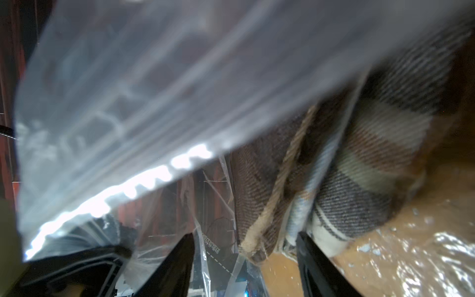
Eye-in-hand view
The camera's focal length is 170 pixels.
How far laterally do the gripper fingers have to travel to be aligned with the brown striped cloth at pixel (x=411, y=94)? Right by 7.6 centimetres.
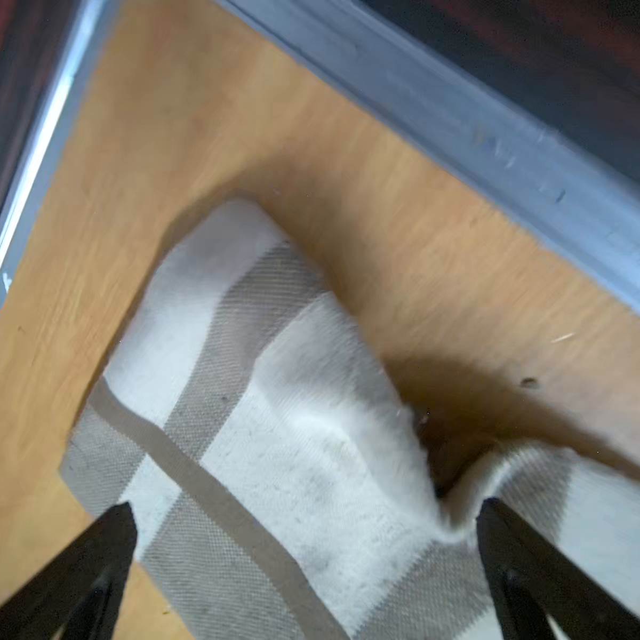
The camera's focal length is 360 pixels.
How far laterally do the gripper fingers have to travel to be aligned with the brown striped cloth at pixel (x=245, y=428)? Left by 2.7 centimetres.
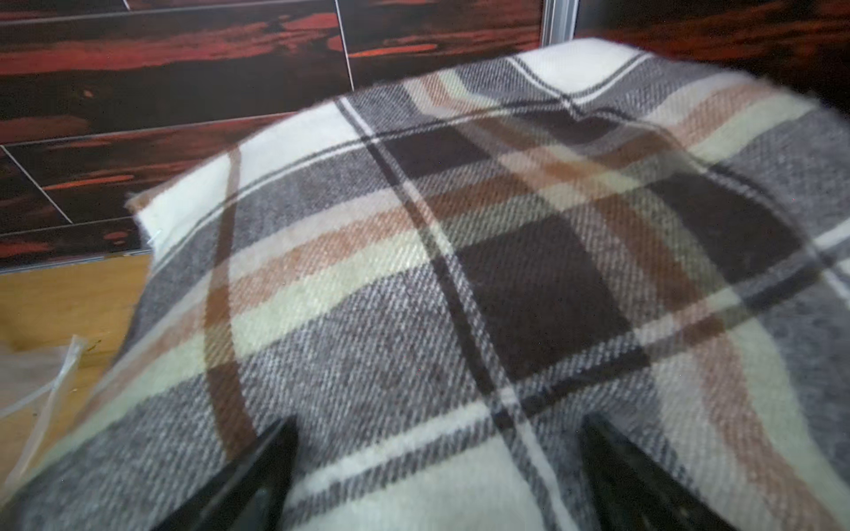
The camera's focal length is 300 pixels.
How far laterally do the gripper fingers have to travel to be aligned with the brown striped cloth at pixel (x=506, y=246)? Right by 3.0 centimetres.
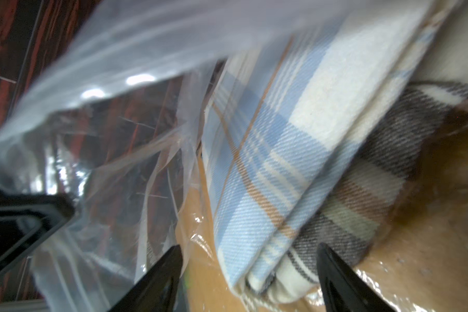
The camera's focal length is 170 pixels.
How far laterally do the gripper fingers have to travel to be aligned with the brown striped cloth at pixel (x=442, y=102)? Right by 10.3 centimetres.
